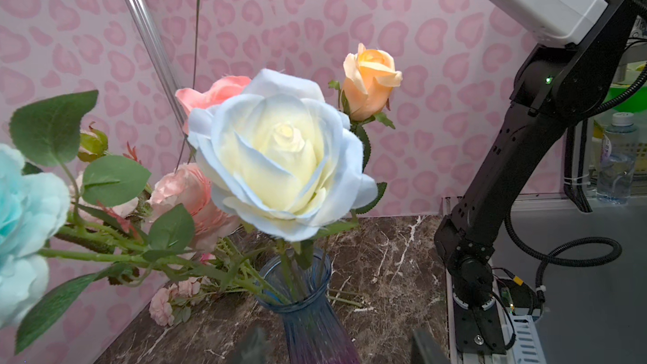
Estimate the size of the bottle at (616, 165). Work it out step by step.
Actual span ≈ 18.3 cm
Edge pixels: (611, 202), (625, 112)
Apparent span = √((625 − 611)² + (202 − 112)²) = 91 px
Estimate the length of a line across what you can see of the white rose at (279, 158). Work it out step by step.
Actual span ≈ 7.0 cm
Edge pixels: (242, 92), (319, 228)
Apparent span = √((319 − 242)² + (228 − 92)²) = 156 px
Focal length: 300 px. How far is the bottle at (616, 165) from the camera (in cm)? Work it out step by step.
Distance = focal length × actual span / apparent span = 300 × 18.3 / 91 = 60.3 cm
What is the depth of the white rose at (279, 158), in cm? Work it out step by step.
Distance = focal length × actual span / apparent span = 300 × 7.0 / 156 = 13.5 cm
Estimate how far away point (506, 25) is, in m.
0.62
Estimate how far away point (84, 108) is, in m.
0.16
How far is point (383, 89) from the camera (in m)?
0.24
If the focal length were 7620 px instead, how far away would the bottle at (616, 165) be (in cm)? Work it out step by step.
Distance = focal length × actual span / apparent span = 7620 × 18.3 / 91 = 1532.4 cm
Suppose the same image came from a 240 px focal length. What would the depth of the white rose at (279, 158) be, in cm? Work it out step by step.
Distance = focal length × actual span / apparent span = 240 × 7.0 / 156 = 10.8 cm
